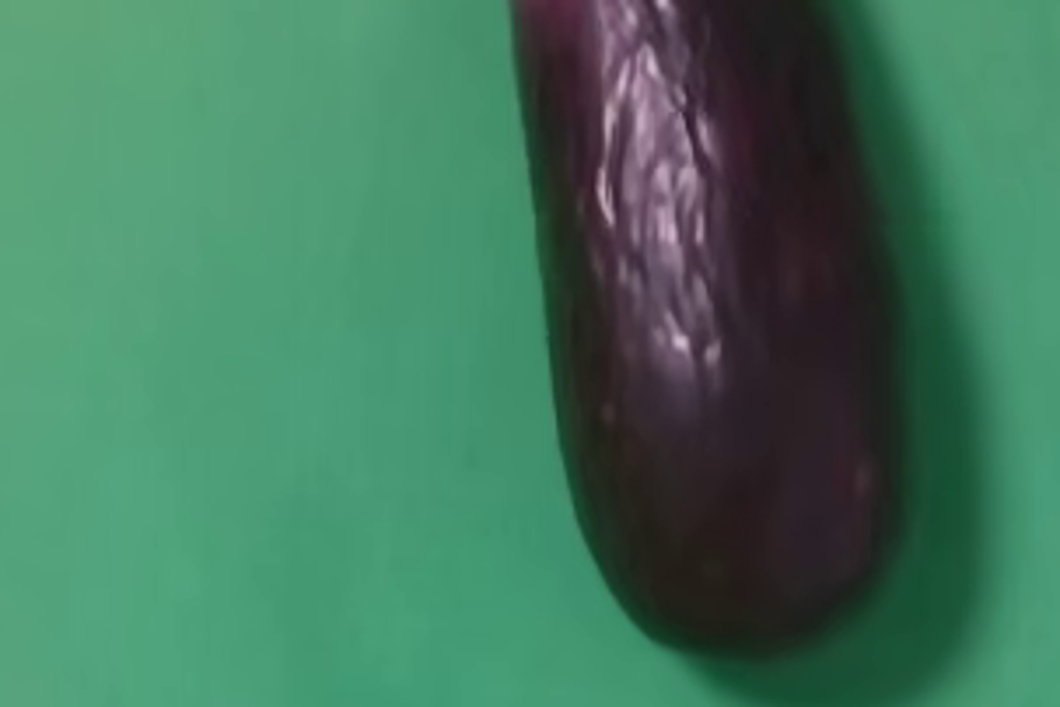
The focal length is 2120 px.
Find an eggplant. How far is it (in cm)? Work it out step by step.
Location: (715, 257)
Edge pixels: (540, 225), (870, 184)
Span in pixels = √((870 - 540)² + (225 - 184)²) = 333 px
True span ≈ 4.0 cm
Depth = focal length × true span / span in pixels = 2120 × 4.0 / 333 = 25.5 cm
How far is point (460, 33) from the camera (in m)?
0.30
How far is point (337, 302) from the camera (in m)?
0.30
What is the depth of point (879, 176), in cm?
29.6
